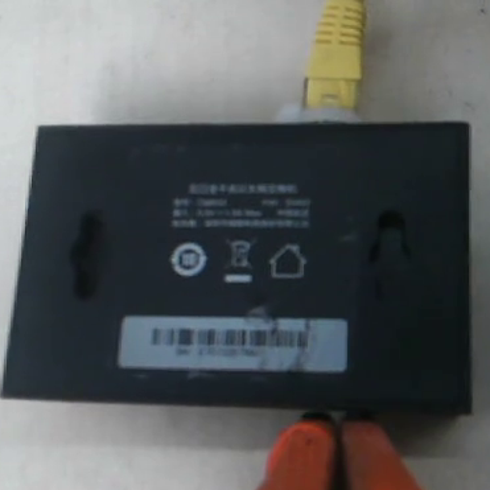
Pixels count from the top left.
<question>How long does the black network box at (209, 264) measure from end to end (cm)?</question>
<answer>7.6</answer>
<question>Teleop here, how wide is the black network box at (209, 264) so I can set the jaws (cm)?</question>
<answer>4.8</answer>
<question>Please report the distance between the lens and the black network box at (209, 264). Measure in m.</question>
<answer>0.107</answer>
